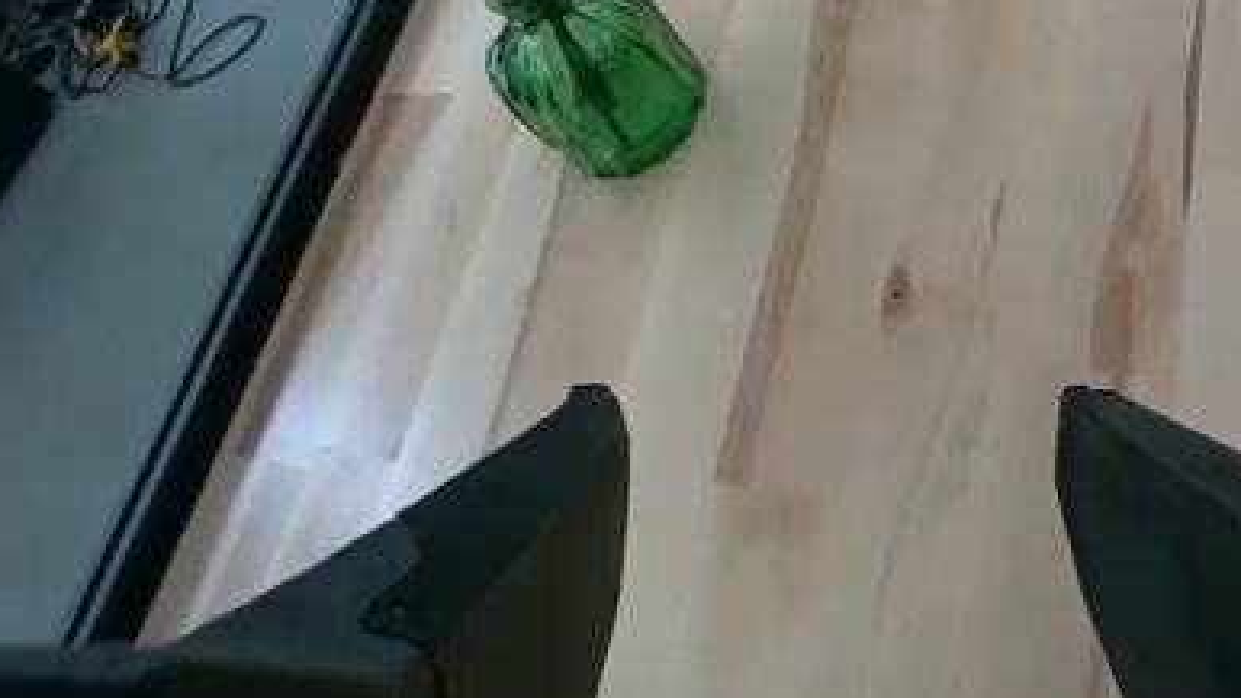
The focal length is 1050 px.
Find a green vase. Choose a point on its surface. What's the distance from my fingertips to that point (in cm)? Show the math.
Where the fingertips would meet: at (848, 430), depth ≈ 11.0 cm
Green vase: at (593, 69), depth ≈ 36.8 cm
Ahead = object depth − fingertip depth = 36.8 − 11.0 = 25.8 cm
Right of the fingertips ≈ -6.6 cm
Down from the fingertips ≈ -8.2 cm
Straight-line distance = √(ahead² + right² + down²) = √(25.8² + (-6.6)² + (-8.2)²) = 27.9 cm
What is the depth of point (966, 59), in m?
0.360
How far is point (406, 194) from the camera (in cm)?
45.0
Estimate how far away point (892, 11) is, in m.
0.384
